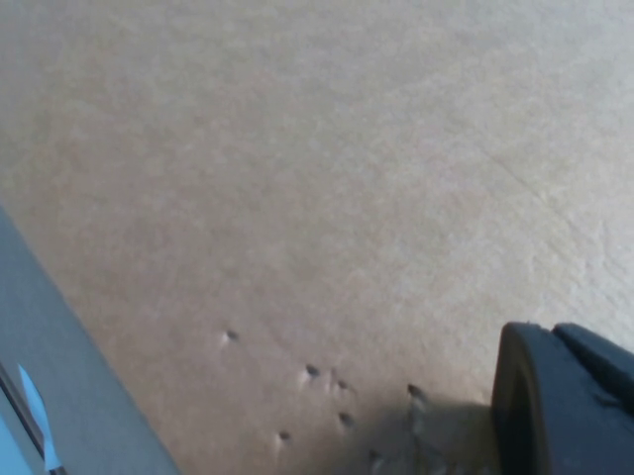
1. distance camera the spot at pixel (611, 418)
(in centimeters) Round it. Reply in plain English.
About 8cm.
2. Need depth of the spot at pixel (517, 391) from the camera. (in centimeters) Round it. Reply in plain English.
The camera is 10cm from the spot at pixel (517, 391).
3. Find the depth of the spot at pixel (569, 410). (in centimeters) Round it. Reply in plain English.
I'd say 8cm.
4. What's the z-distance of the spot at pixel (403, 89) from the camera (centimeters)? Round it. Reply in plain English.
It's 16cm away.
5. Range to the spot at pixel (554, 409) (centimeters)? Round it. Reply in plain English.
It's roughly 8cm from the lens.
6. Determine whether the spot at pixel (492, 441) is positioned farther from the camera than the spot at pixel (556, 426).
yes
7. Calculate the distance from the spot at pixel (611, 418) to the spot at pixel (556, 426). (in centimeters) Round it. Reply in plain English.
~1cm
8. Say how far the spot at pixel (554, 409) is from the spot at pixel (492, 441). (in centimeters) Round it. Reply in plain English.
approx 3cm
